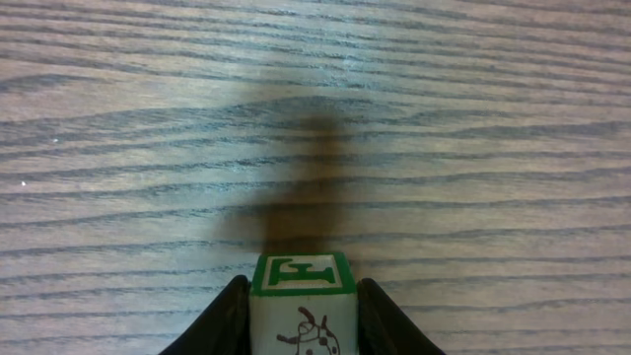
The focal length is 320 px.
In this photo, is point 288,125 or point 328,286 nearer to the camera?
point 328,286

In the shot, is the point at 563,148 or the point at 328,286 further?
the point at 563,148

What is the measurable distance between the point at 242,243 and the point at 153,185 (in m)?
0.035

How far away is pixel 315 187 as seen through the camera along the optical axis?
110 millimetres

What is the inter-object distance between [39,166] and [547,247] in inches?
7.07

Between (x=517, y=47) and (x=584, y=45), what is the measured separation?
0.076 feet

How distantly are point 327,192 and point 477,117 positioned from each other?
5.7 cm

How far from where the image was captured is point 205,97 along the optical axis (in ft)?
0.338

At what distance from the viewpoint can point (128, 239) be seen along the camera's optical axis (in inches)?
4.30

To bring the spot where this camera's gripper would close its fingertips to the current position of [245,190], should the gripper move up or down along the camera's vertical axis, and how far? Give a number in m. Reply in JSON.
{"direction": "up", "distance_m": 0.030}

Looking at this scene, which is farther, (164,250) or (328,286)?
(164,250)

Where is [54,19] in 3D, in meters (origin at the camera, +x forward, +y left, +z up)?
(0.097, 0.079, 0.048)

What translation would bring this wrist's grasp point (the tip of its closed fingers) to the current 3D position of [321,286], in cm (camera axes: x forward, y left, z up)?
(-1.1, -0.3, 0.6)

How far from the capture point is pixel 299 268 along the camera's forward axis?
0.093 meters

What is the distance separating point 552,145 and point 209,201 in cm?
12.1

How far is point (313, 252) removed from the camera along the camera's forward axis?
113mm

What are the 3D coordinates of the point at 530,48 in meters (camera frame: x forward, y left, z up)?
(0.106, -0.073, 0.042)

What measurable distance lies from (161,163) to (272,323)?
63 millimetres

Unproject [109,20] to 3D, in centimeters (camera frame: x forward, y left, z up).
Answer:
(9.8, 6.3, 4.8)

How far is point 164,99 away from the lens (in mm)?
102

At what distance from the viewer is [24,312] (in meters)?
0.112

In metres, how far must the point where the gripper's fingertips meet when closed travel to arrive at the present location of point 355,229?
0.028

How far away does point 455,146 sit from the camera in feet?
0.360

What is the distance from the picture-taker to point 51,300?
111 mm

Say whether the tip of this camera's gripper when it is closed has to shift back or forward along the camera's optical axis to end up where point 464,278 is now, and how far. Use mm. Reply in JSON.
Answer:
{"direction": "forward", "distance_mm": 23}
